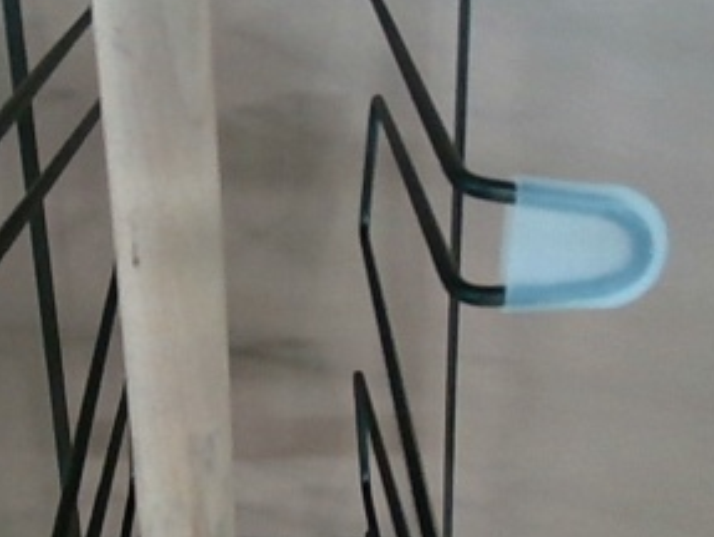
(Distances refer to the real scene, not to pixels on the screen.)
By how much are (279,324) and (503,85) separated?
0.11 m

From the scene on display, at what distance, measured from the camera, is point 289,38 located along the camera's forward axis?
310 millimetres

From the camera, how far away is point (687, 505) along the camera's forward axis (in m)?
0.38

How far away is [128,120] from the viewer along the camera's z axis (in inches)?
4.44

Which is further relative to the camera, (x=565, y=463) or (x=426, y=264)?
(x=565, y=463)

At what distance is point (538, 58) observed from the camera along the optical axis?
1.042ft

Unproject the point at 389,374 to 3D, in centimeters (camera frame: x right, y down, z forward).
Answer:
(1.1, 3.8, 35.1)

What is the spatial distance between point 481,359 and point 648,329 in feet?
0.19

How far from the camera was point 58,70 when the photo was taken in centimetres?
30.9

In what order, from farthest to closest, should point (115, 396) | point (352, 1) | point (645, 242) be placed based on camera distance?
1. point (115, 396)
2. point (352, 1)
3. point (645, 242)

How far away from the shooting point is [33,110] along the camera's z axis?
31.3 cm

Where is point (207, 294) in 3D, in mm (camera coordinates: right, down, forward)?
(-19, 3, 124)

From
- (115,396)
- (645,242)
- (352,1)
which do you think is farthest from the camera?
(115,396)

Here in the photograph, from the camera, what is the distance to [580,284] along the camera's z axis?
141 mm

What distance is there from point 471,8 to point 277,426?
0.533 feet

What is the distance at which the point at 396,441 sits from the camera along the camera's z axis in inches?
14.23

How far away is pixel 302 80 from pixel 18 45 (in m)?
0.09

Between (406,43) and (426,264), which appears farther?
(426,264)

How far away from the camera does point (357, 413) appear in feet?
1.16

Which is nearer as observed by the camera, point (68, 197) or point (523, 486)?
point (68, 197)

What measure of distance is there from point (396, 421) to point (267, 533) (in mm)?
69

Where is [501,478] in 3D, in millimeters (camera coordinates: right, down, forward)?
(53, 78, 369)
